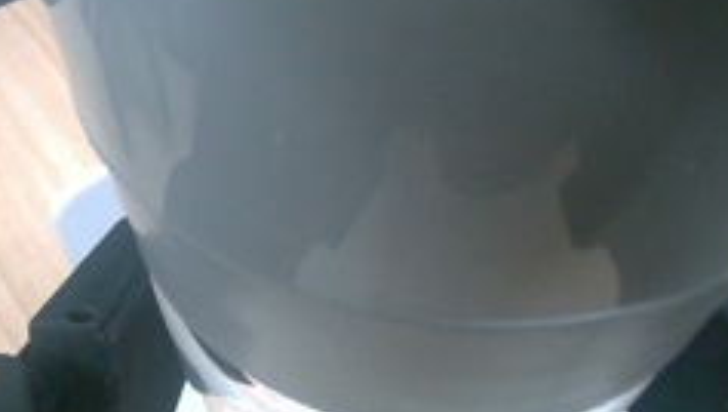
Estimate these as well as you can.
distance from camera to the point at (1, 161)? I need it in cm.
Depth: 33 cm.
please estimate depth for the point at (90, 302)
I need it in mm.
Estimated at 73 mm.
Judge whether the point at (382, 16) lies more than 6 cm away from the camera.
No.
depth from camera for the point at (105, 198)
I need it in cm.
Approximately 21 cm.
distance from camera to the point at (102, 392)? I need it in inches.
Looks like 3 in.
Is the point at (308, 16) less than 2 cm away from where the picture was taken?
No.
